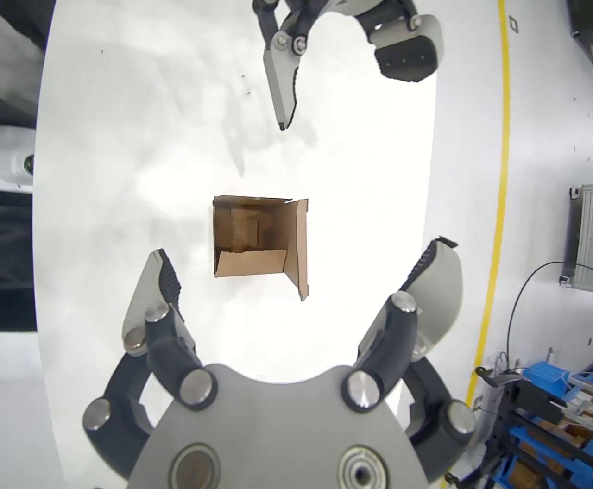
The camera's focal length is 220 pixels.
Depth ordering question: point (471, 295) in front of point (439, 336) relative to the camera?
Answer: no
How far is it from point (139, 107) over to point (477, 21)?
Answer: Close to 220.7 centimetres.
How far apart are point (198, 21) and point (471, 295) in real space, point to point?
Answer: Approximately 196.8 centimetres.
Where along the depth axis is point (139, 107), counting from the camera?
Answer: The camera is 27.9 centimetres from point (139, 107).
